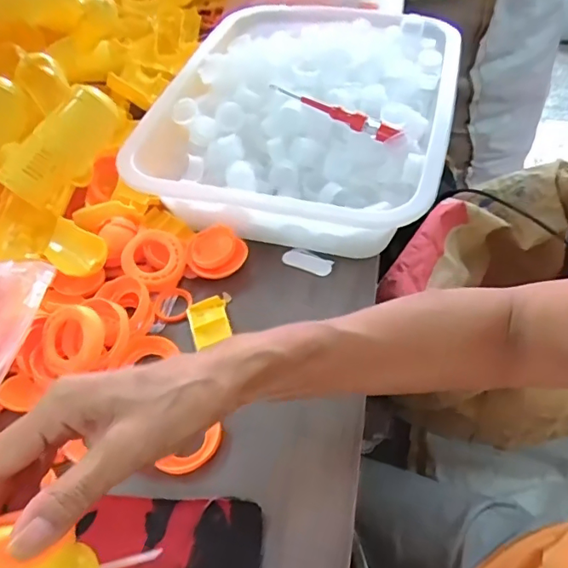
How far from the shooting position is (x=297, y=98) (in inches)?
21.03

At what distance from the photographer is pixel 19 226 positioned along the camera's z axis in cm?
51.6

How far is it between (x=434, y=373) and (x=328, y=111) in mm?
314

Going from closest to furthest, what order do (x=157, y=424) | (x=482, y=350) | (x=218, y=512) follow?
1. (x=157, y=424)
2. (x=482, y=350)
3. (x=218, y=512)

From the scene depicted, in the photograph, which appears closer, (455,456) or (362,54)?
(362,54)

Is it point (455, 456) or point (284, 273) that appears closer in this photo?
point (284, 273)

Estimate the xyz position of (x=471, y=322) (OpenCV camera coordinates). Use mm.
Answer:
(119, 24, 324)

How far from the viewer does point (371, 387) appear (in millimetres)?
319

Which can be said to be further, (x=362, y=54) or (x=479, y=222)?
(x=479, y=222)

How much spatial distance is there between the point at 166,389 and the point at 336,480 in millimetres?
174

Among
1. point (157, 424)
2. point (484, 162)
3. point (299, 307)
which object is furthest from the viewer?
point (484, 162)

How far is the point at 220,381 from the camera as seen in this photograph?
0.260 m

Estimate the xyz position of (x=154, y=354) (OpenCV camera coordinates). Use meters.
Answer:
(-0.111, 0.061, 0.447)

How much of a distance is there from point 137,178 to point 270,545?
322mm

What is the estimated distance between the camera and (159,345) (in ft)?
1.466

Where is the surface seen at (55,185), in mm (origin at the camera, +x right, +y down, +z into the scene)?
(-216, -94, 498)

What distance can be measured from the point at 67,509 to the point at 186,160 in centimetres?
37.8

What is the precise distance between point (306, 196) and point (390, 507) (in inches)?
12.60

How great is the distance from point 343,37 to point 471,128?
2.498ft

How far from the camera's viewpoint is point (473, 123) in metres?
1.227

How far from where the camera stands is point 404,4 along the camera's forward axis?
0.916 m

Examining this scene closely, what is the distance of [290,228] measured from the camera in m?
0.469

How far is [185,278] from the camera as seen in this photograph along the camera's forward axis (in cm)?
50.5
